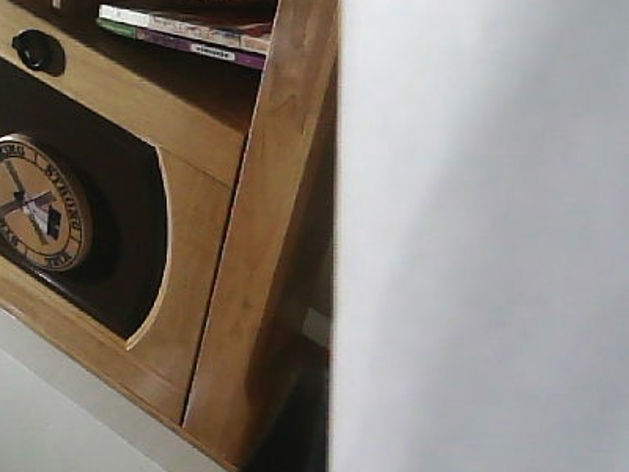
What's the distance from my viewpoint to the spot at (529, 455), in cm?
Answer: About 6.9 cm.
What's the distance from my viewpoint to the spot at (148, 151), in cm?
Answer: About 70.0 cm.
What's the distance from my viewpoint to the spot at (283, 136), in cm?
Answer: About 61.2 cm.
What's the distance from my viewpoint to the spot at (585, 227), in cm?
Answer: About 6.2 cm.
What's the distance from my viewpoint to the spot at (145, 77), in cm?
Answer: About 66.8 cm.
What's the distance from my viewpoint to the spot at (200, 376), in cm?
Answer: About 79.6 cm.
